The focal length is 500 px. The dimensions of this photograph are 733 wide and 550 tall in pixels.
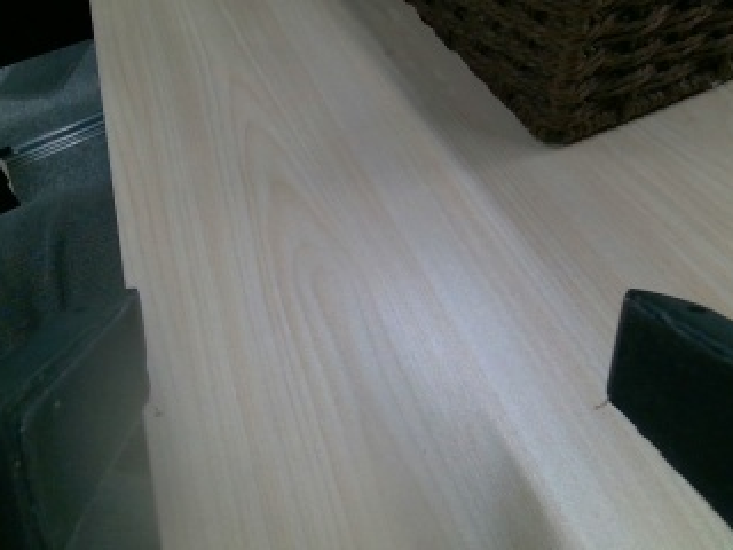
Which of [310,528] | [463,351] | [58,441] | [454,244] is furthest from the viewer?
[454,244]

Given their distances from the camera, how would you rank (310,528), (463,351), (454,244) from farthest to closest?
(454,244)
(463,351)
(310,528)

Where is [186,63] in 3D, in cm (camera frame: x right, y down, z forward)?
(-10.0, -11.8, 27.0)

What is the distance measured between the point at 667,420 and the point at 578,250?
0.342 feet

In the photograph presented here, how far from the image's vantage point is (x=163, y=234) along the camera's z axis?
0.203 meters

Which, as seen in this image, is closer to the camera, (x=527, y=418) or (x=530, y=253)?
(x=527, y=418)

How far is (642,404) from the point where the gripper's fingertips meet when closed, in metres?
0.055

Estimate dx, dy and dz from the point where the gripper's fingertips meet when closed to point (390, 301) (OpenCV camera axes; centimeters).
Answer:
(0.7, 0.3, 6.3)

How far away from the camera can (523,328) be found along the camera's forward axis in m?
0.165

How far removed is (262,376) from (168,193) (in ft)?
0.335

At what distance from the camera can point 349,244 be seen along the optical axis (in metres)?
0.191

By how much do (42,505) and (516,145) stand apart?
200 millimetres

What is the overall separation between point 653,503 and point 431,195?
0.122 m

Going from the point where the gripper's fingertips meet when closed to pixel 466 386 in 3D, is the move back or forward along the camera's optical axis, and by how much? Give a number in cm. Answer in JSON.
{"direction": "forward", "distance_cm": 4.3}

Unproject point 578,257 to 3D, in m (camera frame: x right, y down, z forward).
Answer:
(0.073, -0.006, 0.177)

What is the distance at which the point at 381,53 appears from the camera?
254mm

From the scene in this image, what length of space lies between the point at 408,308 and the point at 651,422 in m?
0.094

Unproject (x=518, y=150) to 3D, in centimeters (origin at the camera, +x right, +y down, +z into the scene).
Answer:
(6.2, -5.1, 20.8)

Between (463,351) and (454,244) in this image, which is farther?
(454,244)

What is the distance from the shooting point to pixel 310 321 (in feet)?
0.570

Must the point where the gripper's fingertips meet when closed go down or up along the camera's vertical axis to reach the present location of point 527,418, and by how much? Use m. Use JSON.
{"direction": "down", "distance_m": 0.036}

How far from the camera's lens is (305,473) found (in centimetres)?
14.6

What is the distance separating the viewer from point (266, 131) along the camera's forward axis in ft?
0.760

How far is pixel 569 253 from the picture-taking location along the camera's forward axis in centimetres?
17.9

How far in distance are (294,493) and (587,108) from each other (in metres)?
0.173

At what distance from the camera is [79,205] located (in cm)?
29.4
